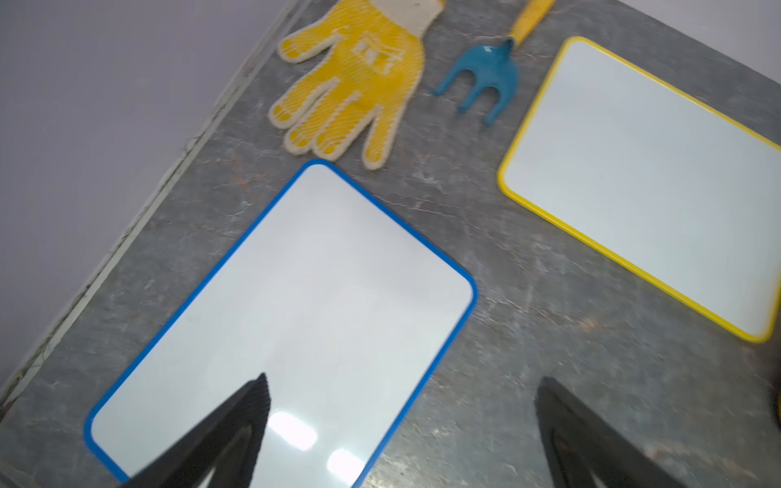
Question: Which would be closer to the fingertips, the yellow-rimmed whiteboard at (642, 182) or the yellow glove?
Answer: the yellow glove

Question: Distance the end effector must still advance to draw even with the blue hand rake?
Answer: roughly 28 centimetres

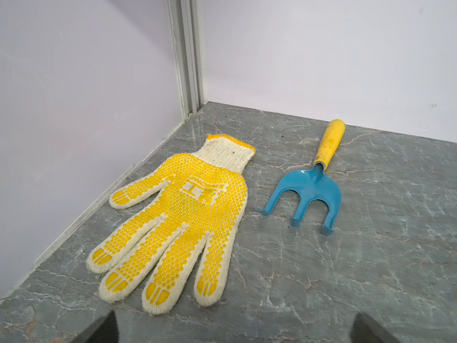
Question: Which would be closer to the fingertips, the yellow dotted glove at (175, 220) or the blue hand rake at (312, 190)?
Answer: the yellow dotted glove

